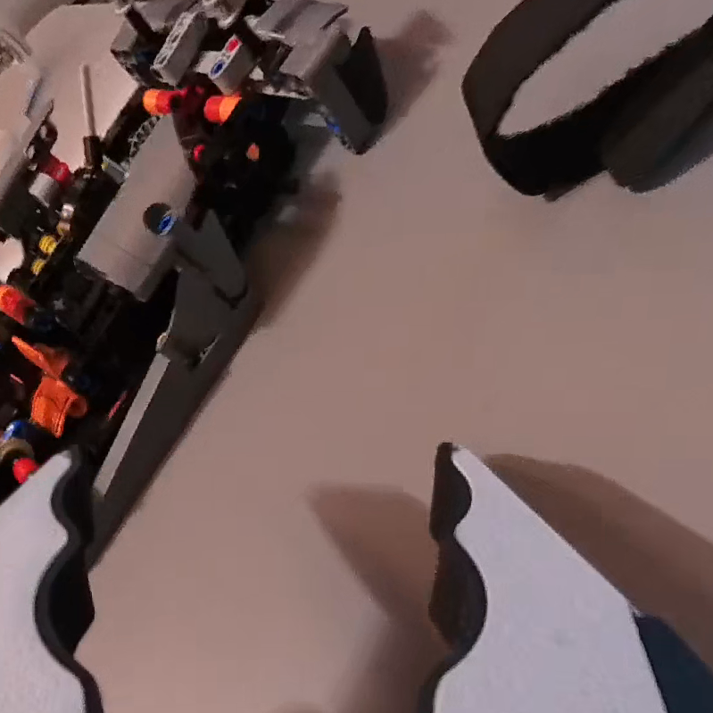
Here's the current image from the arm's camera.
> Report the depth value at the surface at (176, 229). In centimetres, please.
The camera is 19.8 cm from the surface at (176, 229).
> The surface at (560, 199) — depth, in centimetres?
Roughly 19.1 cm.
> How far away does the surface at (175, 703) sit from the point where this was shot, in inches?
Maybe 6.4 in.
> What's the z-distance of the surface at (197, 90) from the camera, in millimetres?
Its depth is about 270 mm.
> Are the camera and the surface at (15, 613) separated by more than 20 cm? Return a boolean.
false
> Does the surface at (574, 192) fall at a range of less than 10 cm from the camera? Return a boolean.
false
